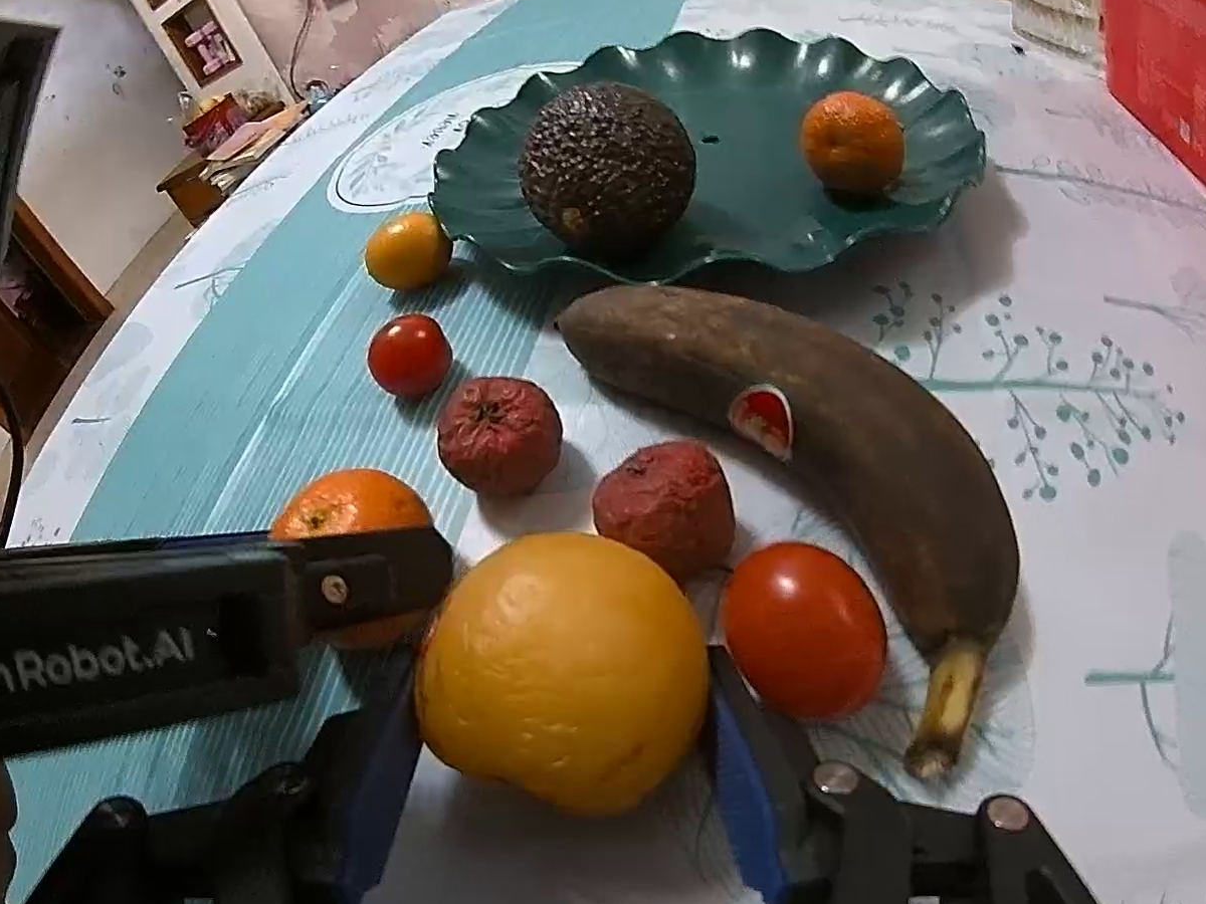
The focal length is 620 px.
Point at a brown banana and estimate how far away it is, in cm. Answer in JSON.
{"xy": [877, 448], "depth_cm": 11.3}
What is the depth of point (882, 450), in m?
0.112
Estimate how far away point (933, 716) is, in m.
0.099
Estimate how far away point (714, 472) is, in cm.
12.6
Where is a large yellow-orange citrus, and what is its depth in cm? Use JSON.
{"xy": [565, 657], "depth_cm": 9.1}
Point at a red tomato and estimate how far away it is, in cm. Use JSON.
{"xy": [805, 630], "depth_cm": 10.1}
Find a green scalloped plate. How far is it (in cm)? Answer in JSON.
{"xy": [744, 94], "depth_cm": 25.8}
